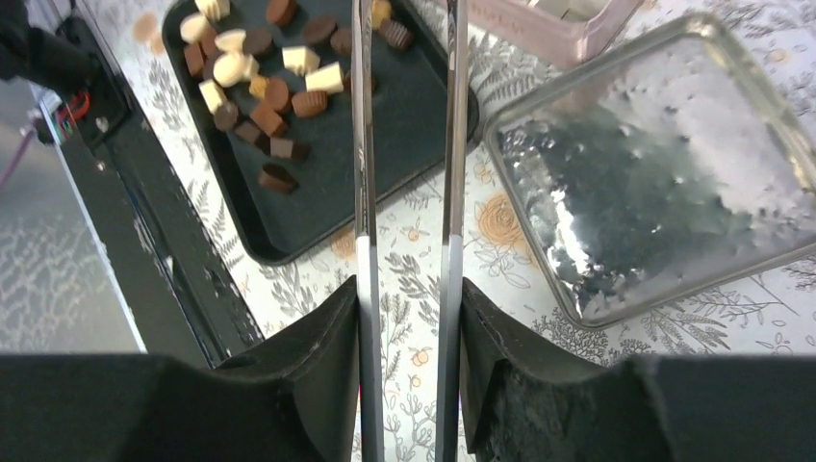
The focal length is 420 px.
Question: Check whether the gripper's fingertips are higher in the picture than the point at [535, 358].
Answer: Yes.

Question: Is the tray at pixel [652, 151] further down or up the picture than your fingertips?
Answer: The tray at pixel [652, 151] is further up in the picture.

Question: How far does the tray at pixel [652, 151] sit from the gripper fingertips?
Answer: Around 24.8 cm, I'd say.

